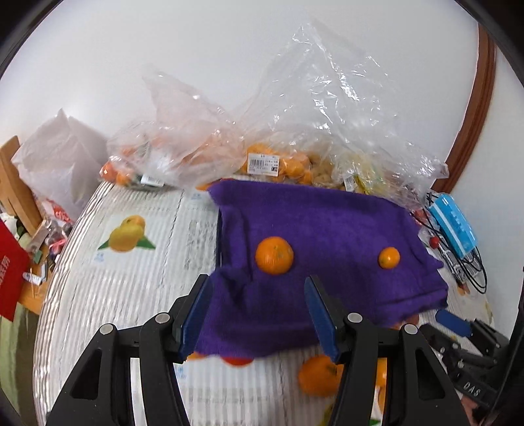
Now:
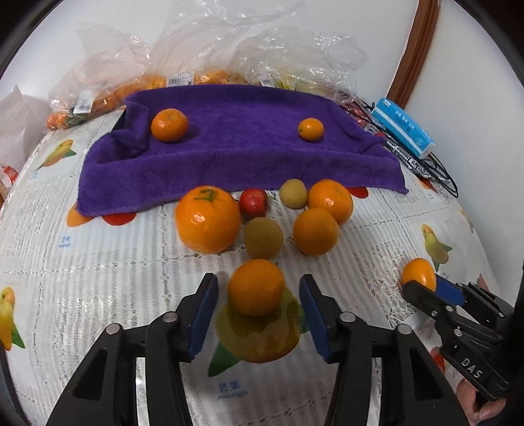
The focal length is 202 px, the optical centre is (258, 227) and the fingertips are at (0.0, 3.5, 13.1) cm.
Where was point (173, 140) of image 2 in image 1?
[278, 274]
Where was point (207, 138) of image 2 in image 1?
[306, 269]
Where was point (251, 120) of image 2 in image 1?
[339, 240]
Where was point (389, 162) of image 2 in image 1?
[442, 293]
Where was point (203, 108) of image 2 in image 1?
[293, 214]
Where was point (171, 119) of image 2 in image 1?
[282, 257]
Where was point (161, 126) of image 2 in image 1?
[268, 260]
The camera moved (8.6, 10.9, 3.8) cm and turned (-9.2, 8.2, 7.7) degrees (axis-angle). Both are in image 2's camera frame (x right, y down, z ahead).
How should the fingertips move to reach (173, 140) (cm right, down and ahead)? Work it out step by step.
In image 1: (278, 274)
Lens distortion: too large to triangulate
Depth ≈ 19.0 cm
Right of the camera ≈ -9.2 cm
Down from the camera ≈ -9.4 cm
From the fingertips = (right, down, depth) - fingertips = (-9.2, -9.4, 19.0) - (0.0, 3.5, 13.1) = (-9.2, -12.9, 5.9) cm
Would closing now pinch that exact spot? no
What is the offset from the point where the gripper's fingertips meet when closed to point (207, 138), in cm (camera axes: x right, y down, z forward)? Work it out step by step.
In image 1: (306, 269)
Lens distortion: too large to triangulate
Depth ≈ 20.9 cm
Right of the camera ≈ -5.8 cm
Down from the camera ≈ -10.2 cm
From the fingertips = (right, down, depth) - fingertips = (-5.8, -10.2, 20.9) - (0.0, 3.5, 13.1) = (-5.8, -13.7, 7.8) cm
Would closing now pinch that exact spot? no
